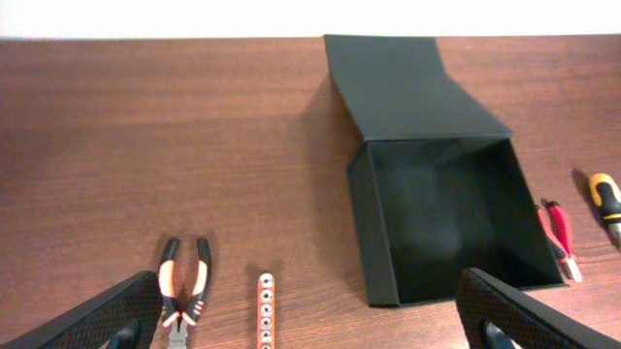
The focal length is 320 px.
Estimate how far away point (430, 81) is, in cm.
50.3
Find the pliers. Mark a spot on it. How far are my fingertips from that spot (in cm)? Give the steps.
Where the fingertips would meet: pixel (308, 286), depth: about 9.5 cm
Pliers: pixel (561, 242), depth: about 44.3 cm
Forward = object depth - fingertip depth = 44.3 - 9.5 = 34.8 cm
Right of the fingertips: about 35.6 cm
Down from the fingertips: about 6.3 cm
Distance = sqrt(forward^2 + right^2 + down^2) = sqrt(34.8^2 + 35.6^2 + 6.3^2) = 50.2 cm
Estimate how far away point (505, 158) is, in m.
0.41
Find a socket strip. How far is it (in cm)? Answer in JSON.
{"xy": [266, 300], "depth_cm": 34.2}
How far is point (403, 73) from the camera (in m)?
0.52
